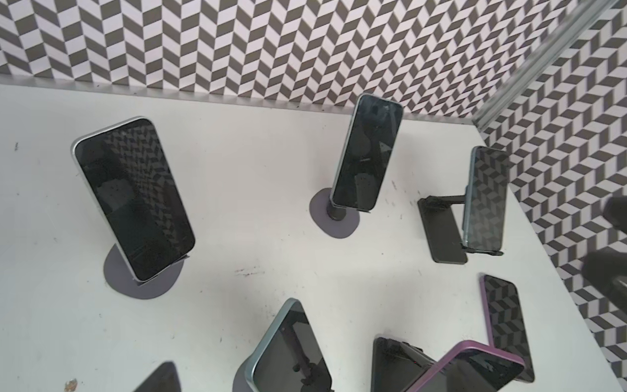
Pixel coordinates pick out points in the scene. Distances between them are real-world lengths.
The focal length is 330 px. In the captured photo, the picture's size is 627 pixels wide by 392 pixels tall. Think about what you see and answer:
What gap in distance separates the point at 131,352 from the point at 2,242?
0.181 metres

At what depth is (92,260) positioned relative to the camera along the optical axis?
1.249 ft

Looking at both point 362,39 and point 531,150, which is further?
point 531,150

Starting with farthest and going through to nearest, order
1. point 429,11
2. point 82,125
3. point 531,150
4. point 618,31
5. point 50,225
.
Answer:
point 531,150, point 618,31, point 429,11, point 82,125, point 50,225

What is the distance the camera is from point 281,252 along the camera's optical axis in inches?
18.51

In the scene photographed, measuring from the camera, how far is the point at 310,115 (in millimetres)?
633

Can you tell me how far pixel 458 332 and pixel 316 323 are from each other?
0.733ft

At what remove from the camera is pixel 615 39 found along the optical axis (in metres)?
0.621

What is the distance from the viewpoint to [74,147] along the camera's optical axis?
266 mm

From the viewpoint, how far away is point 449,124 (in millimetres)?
779

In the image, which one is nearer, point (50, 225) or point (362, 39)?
point (50, 225)

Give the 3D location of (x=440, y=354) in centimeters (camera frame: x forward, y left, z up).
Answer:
(47.7, -17.7, -20.7)

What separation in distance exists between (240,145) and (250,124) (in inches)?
1.95

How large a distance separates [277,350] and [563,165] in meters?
0.735

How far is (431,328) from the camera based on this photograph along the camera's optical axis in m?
0.493

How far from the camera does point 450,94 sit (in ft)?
2.508

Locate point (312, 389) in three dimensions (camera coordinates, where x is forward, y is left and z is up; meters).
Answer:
(0.330, 0.002, -0.177)

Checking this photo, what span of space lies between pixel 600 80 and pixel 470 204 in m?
0.415

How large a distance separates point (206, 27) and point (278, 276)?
0.363 m

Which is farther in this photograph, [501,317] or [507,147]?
[507,147]

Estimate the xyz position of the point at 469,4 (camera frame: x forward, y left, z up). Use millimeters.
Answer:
(578, -270, 311)

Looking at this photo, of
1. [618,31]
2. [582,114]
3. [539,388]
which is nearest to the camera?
[539,388]

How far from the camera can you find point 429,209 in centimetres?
60.8
